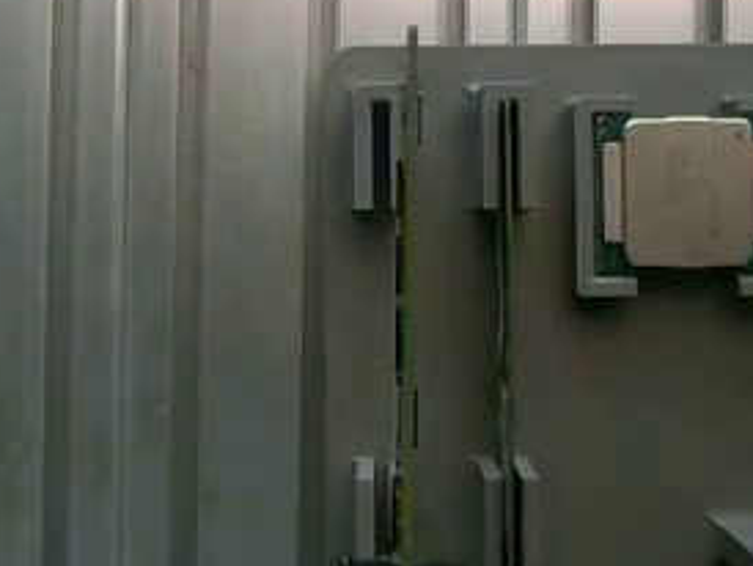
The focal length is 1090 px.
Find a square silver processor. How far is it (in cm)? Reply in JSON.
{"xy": [691, 166], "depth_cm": 31.2}
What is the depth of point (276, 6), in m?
0.33
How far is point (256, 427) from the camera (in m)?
0.33
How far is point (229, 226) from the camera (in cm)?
33.1
